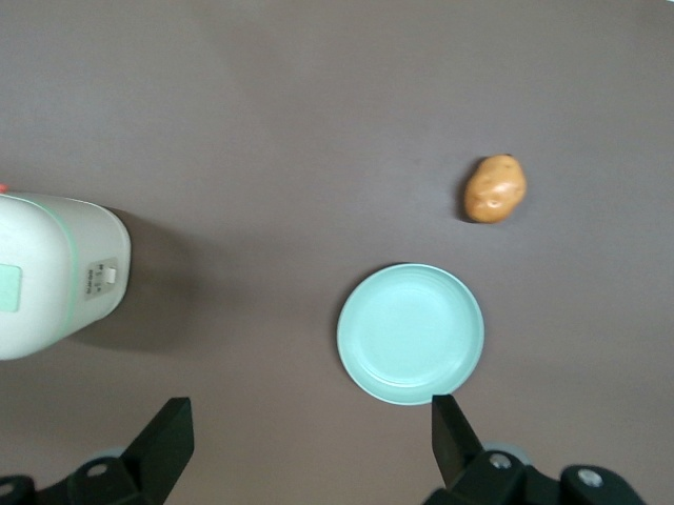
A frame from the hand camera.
[request] If a cursor moved straight across the picture from left to right, would it pass the potato before the pale green button near column 11, row 274?
(a) yes
(b) no
[reply] b
[request] If the potato were stacked directly on top of the pale green button near column 11, row 274, which way would the potato have to shift sideways in the image: left or right?
(a) right
(b) left
[reply] b
[request] If paint floods the photo upward from the bottom, does the potato stay clear of it longer than the pale green button near column 11, row 274?
(a) yes
(b) no
[reply] a
[request] If the items were numbered upward starting from the bottom of the picture, which of the potato or the pale green button near column 11, row 274 gets the larger number?
(a) the potato
(b) the pale green button
[reply] a
